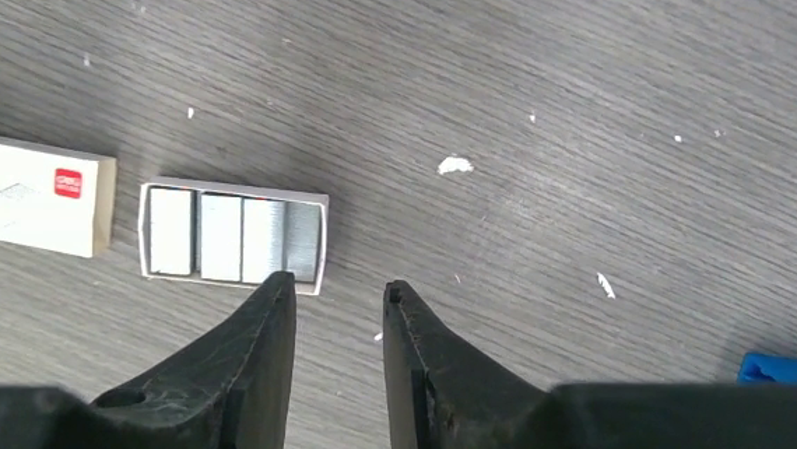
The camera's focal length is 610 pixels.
(1) Left or right of the claw is the small white carton located at 6,190? Tell me briefly.
Solution: left
(2) what's the forward distance to the small white carton located at 6,190 from the fingertips along the gripper's axis
Measure in centimeters. A rough figure will do. Tell me briefly.
Solution: That'd be 4 centimeters.
